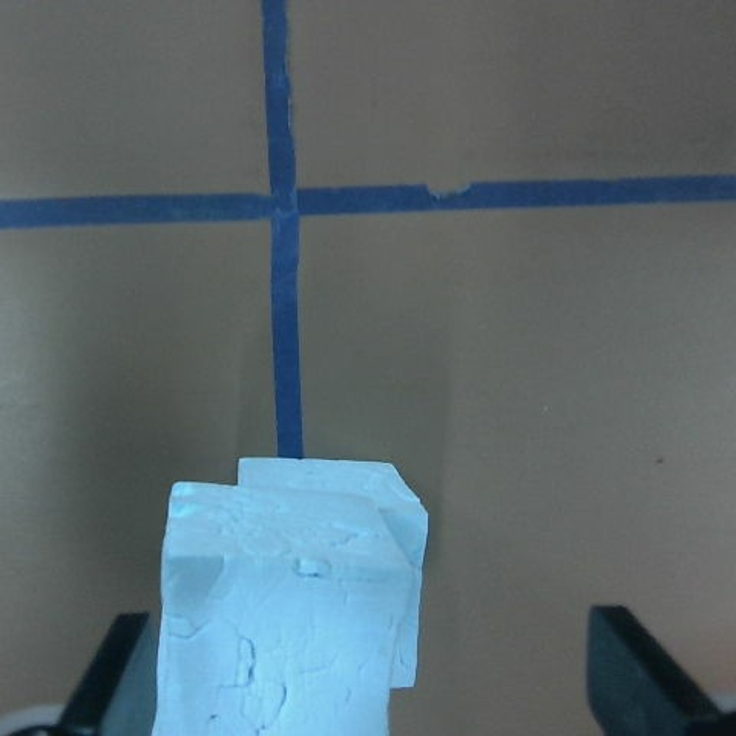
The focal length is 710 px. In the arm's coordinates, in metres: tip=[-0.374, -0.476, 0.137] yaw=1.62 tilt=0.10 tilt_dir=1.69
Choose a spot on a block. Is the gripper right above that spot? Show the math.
Block: pixel (284, 583)
Going straight down, the gripper lands at: (342, 564)
Gap right in the picture ≈ -0.016 m
Gap up in the picture ≈ -0.004 m
Picture right, in the arm's axes = (cos(yaw), sin(yaw)) = (cos(1.62), sin(1.62)) = (-0.049, 0.999)
Picture up, in the arm's axes = (-sin(yaw), cos(yaw)) = (-0.999, -0.049)
Move = gap right × picture right + gap up × picture up = -0.016 × (-0.049, 0.999) + (-0.004) × (-0.999, -0.049) = (0.005, -0.016) m
Target = tip + move = (-0.374, -0.476) + (0.005, -0.016) = (-0.369, -0.492) m
Length of the move = √(0.005² + (-0.016)²) = 0.017 m
Lined up (within 0.02 m)? 0.017 < 0.02, so yes
